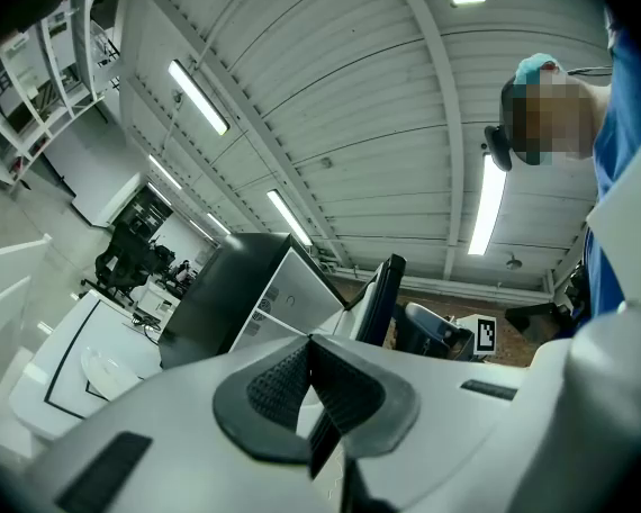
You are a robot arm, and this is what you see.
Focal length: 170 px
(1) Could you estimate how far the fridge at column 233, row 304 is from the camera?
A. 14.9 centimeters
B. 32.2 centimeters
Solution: B
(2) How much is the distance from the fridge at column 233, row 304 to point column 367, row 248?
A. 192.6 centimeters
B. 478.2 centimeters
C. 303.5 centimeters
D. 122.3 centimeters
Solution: C
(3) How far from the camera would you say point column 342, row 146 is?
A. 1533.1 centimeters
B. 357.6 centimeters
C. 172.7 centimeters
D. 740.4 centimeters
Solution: C
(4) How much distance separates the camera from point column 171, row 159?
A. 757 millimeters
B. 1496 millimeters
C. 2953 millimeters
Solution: C
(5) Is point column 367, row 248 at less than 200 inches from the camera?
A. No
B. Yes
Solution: B
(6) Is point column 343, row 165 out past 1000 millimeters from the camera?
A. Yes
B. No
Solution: A
